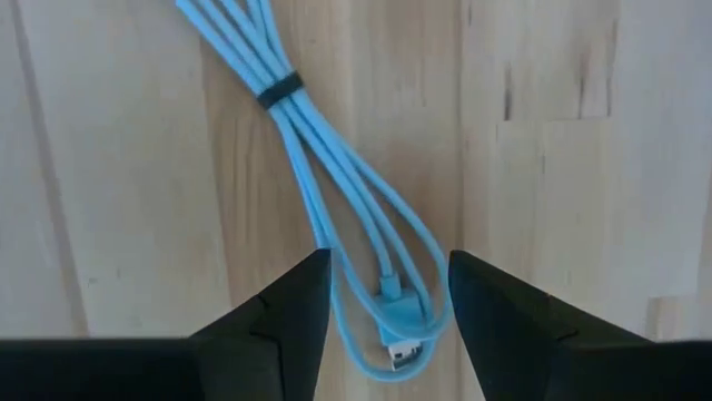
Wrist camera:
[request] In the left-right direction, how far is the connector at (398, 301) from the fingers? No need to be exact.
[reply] Right: 3 mm
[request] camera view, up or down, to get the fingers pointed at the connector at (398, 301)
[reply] Down
